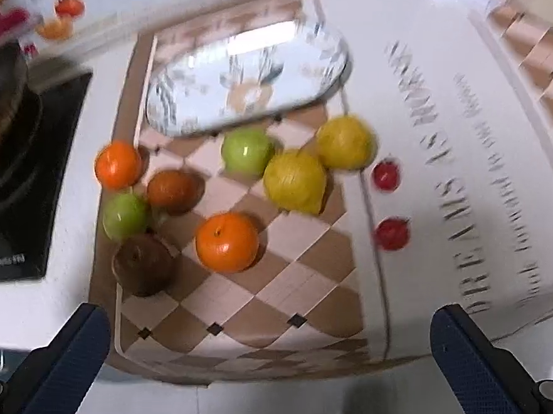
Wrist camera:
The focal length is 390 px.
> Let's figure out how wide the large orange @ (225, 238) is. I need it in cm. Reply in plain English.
The large orange @ (225, 238) measures 6.2cm across.
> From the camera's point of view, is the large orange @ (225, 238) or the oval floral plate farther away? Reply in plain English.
Of the oval floral plate and the large orange @ (225, 238), the more distant from the viewpoint is the oval floral plate.
